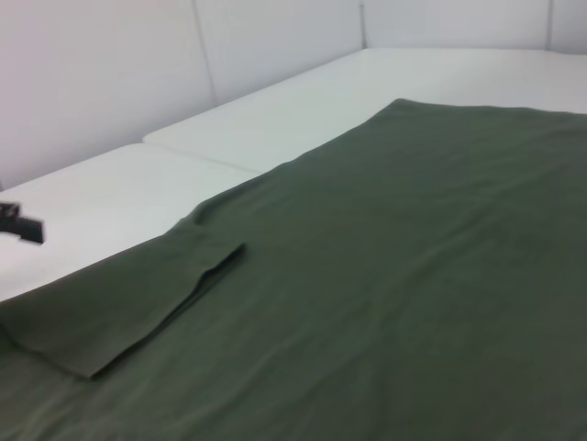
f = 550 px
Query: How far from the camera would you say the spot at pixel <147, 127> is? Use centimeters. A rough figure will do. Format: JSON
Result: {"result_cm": 95}
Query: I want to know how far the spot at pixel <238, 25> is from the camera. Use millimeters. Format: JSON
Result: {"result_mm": 1019}
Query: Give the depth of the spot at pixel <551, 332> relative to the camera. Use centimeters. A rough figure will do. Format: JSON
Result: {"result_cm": 35}
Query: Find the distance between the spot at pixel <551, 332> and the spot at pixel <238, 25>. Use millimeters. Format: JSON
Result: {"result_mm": 837}
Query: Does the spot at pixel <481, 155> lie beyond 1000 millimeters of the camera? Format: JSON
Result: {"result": false}
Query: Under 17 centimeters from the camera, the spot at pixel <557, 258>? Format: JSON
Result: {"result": false}
